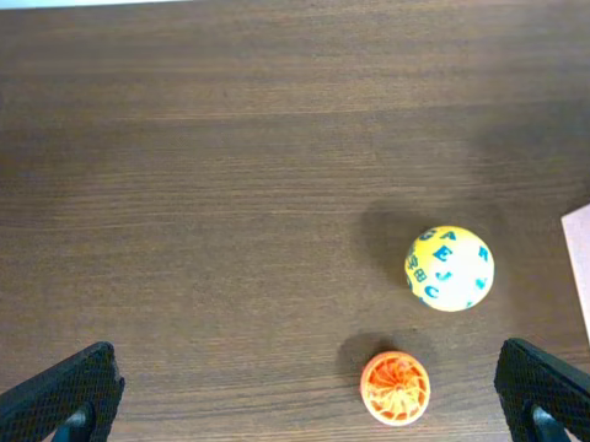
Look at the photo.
- Image vertical correction to aim the fingers at the orange lattice toy: down
- lateral correction for the yellow ball: right
- forward distance from the jaw tips along the gripper's pointing direction to the orange lattice toy: 14.5 centimeters
- the orange lattice toy lateral offset from jaws: right by 6.0 centimeters
